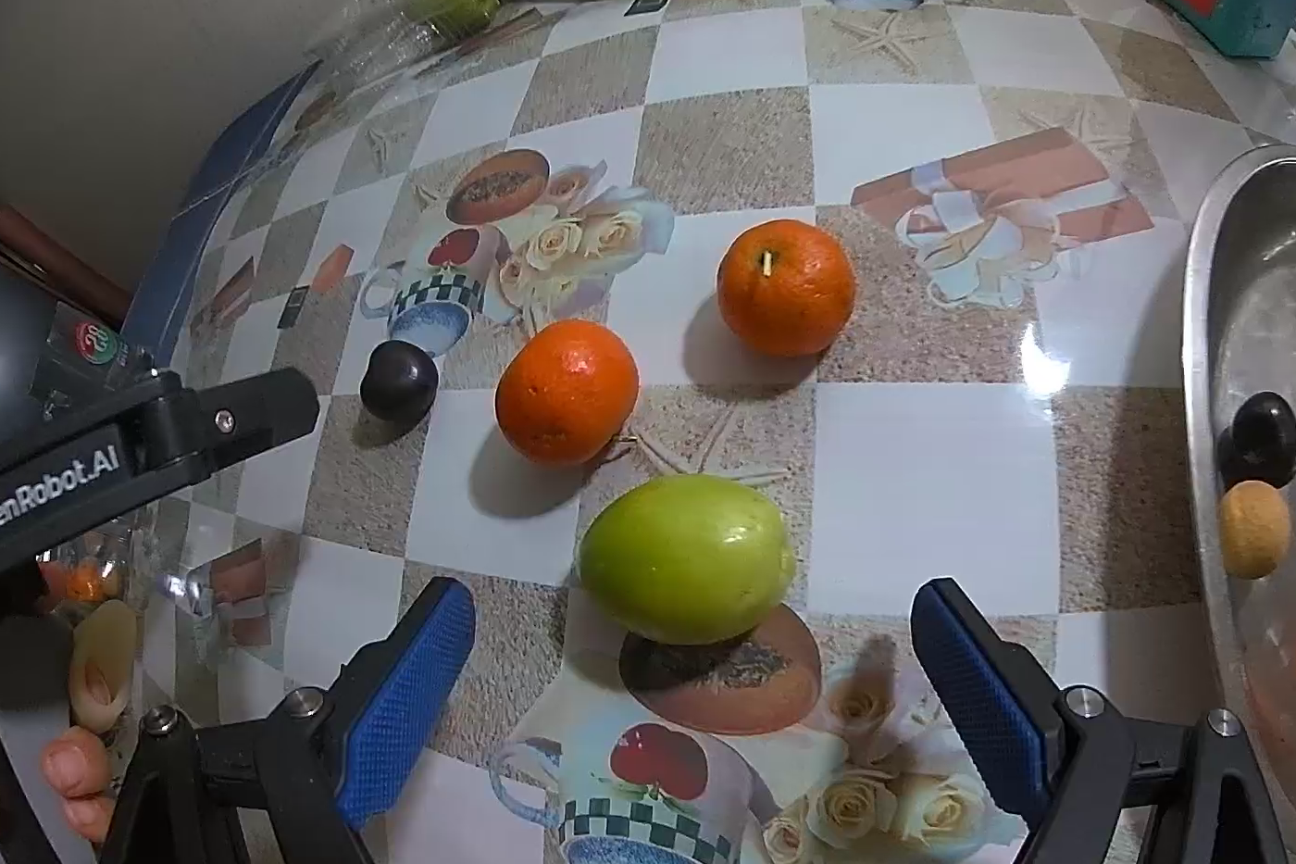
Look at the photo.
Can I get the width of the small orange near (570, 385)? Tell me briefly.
About 1.3 inches.
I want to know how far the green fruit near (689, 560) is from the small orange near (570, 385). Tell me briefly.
About 2.0 inches apart.
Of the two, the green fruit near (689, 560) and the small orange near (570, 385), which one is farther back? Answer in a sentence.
That would be the small orange.
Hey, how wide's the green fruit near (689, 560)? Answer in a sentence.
My estimate is 1.9 inches.
